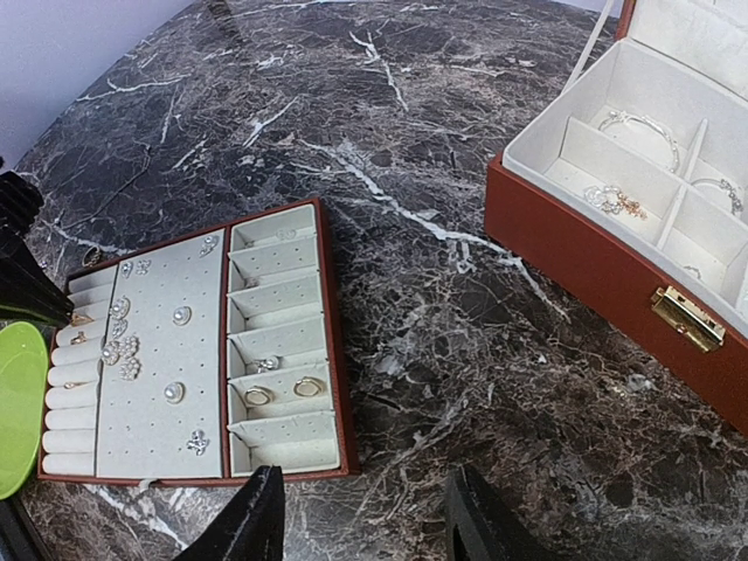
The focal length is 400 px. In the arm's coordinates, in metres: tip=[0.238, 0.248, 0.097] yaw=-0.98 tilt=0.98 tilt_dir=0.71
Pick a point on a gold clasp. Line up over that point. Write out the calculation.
Gold clasp: pixel (681, 314)
Going straight down, the gripper lands at: (399, 486)
Gap right in the picture ≈ 0.126 m
Gap up in the picture ≈ 0.050 m
Picture right, in the arm's axes = (cos(yaw), sin(yaw)) = (cos(-0.98), sin(-0.98)) = (0.557, -0.830)
Picture up, in the arm's axes = (-sin(yaw), cos(yaw)) = (0.830, 0.557)
Move = gap right × picture right + gap up × picture up = 0.126 × (0.557, -0.830) + 0.050 × (0.830, 0.557) = (0.112, -0.077) m
Target = tip + move = (0.238, 0.248) + (0.112, -0.077) = (0.350, 0.171) m
Distance to move = √(0.112² + (-0.077)²) = 0.136 m
Lined up before the move (within 0.02 m)? 0.136 ≥ 0.02, so no
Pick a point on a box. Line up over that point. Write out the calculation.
Box: pixel (203, 374)
Going straight down, the gripper lands at: (399, 486)
Gap right in the picture ≈ -0.097 m
Gap up in the picture ≈ 0.053 m
Picture right, in the arm's axes = (cos(yaw), sin(yaw)) = (cos(-0.98), sin(-0.98)) = (0.557, -0.830)
Picture up, in the arm's axes = (-sin(yaw), cos(yaw)) = (0.830, 0.557)
Move = gap right × picture right + gap up × picture up = -0.097 × (0.557, -0.830) + 0.053 × (0.830, 0.557) = (-0.010, 0.110) m
Target = tip + move = (0.238, 0.248) + (-0.010, 0.110) = (0.228, 0.358) m
Distance to move = √((-0.010)² + 0.110²) = 0.110 m
Lined up before the move (within 0.02 m)? 0.110 ≥ 0.02, so no
